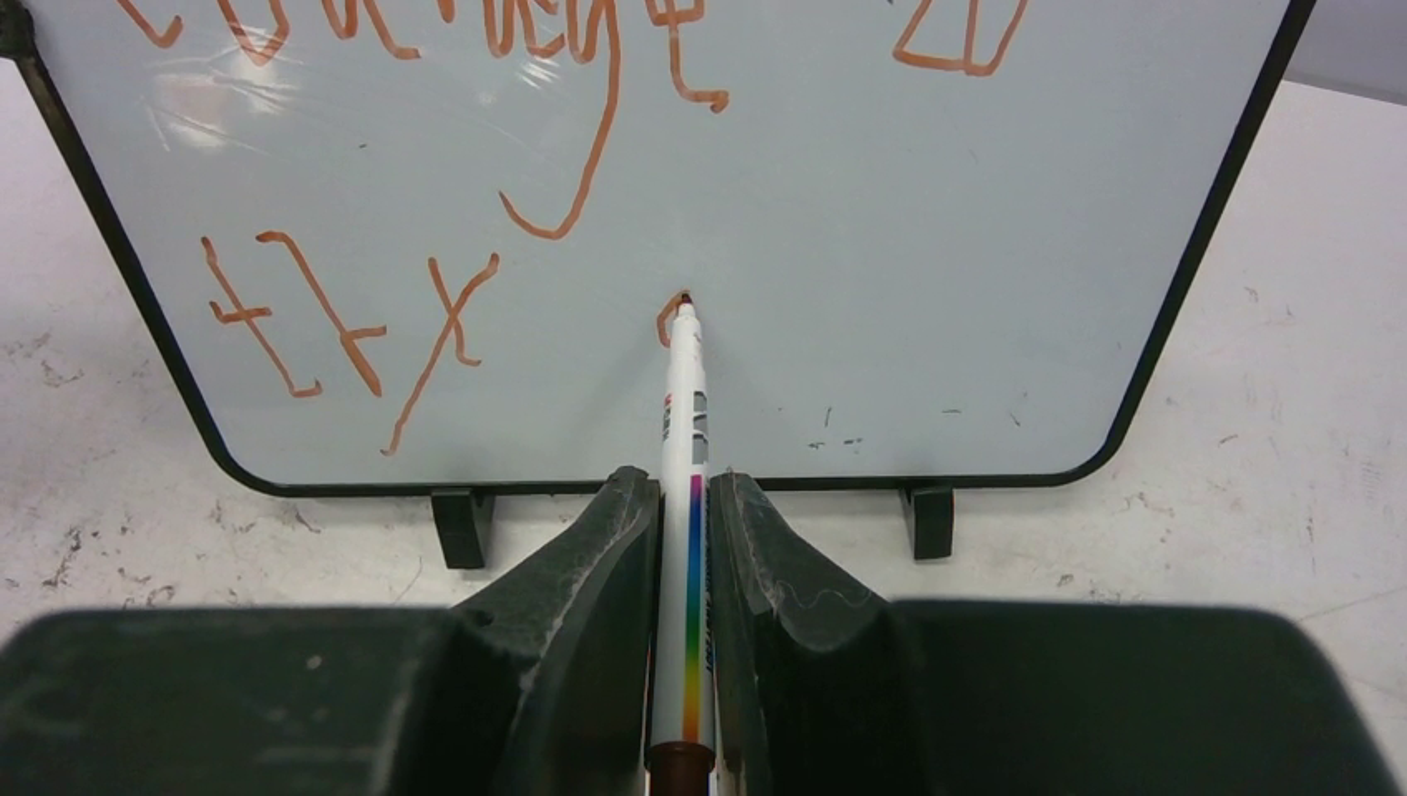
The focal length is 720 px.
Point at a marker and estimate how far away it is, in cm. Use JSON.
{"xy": [681, 684], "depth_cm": 10.6}
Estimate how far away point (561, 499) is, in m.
0.263
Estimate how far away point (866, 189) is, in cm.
17.8
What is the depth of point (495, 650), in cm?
3.8
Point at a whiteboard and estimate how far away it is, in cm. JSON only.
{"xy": [427, 183], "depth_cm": 17.7}
